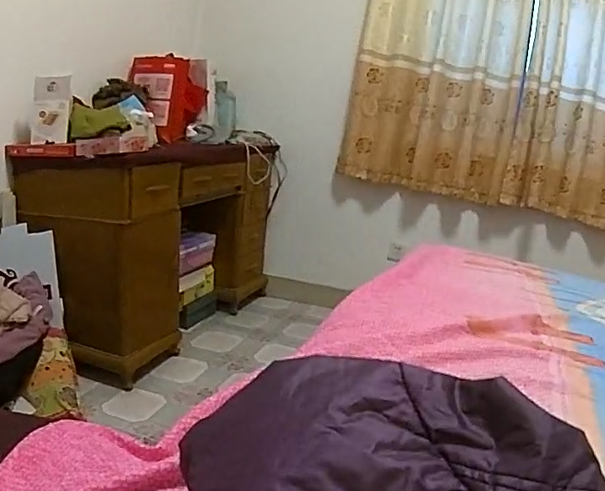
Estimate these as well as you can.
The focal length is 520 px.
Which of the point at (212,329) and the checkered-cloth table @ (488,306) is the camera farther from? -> I can't see the checkered-cloth table here.
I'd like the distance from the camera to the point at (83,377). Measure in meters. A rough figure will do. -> 1.5 metres.
